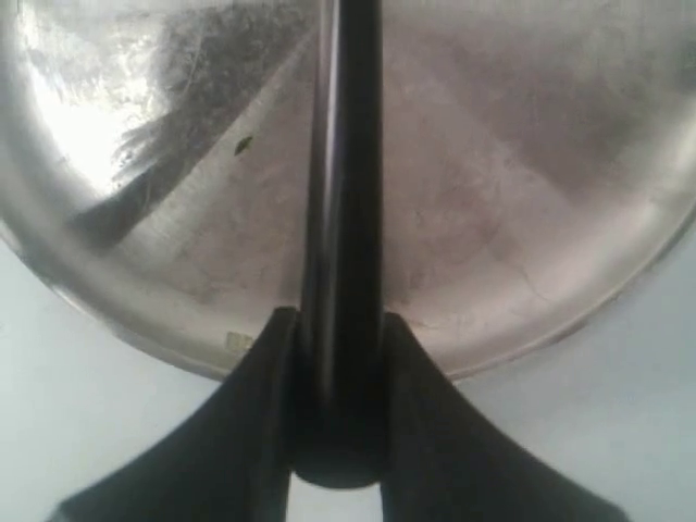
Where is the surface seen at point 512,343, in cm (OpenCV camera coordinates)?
(5.3, 3.4, 17.2)

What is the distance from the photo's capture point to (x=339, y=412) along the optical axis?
10.6 cm

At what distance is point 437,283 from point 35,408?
148mm

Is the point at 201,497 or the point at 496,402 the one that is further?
the point at 496,402

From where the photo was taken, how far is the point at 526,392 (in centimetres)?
17.9

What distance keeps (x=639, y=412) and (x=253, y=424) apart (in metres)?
0.151

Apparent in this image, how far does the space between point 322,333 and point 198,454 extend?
0.137 feet

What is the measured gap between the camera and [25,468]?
190 millimetres

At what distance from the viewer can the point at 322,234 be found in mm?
115

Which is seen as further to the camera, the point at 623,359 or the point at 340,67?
the point at 623,359

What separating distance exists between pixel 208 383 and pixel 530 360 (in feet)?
0.361

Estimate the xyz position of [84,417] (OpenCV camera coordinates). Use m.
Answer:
(-0.092, 0.064, 0.190)

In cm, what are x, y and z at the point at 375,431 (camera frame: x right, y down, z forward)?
(0.6, 3.9, 10.7)

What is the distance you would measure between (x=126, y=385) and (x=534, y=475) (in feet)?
0.526

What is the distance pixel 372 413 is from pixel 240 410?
3.4cm

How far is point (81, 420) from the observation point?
0.190 meters

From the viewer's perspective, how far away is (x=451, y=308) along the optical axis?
6.79 inches

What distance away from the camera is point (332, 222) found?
0.375ft

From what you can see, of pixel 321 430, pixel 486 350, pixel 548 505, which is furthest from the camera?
pixel 486 350

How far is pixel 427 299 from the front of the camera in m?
0.172

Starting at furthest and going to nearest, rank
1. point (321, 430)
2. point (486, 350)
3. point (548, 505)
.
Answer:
point (486, 350) → point (321, 430) → point (548, 505)

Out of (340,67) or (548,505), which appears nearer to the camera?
(548,505)

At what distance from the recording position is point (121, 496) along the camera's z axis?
2.47 inches
